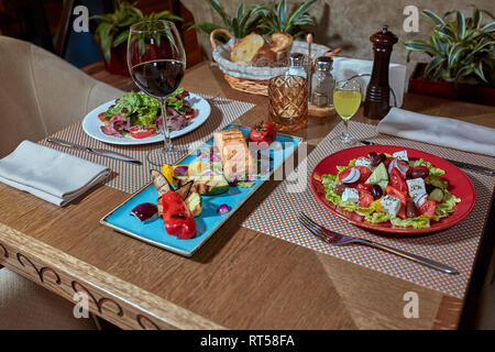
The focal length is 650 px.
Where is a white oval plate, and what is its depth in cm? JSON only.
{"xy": [129, 140], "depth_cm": 105.1}
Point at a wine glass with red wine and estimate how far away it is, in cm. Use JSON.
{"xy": [156, 69], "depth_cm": 94.9}
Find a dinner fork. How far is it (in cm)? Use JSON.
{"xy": [349, 240], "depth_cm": 81.9}
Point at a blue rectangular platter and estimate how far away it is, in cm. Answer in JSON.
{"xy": [208, 204], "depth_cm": 88.4}
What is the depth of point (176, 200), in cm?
84.7
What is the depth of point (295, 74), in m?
1.100
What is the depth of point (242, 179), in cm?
92.0
